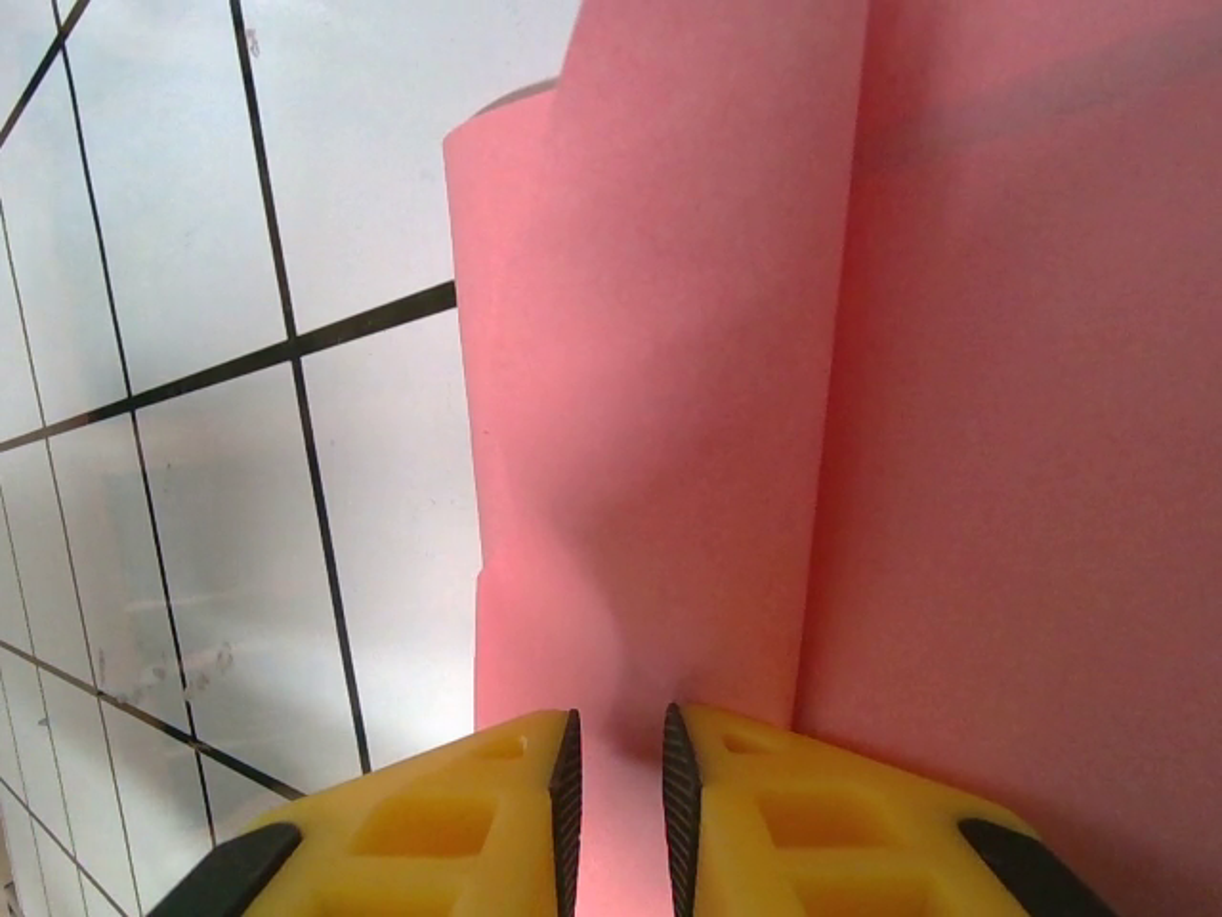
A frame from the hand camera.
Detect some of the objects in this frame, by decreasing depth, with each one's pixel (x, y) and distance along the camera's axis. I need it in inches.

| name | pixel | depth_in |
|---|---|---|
| pink paper sheet | [648, 245] | 3.2 |
| pink paper sheet | [1016, 597] | 2.6 |

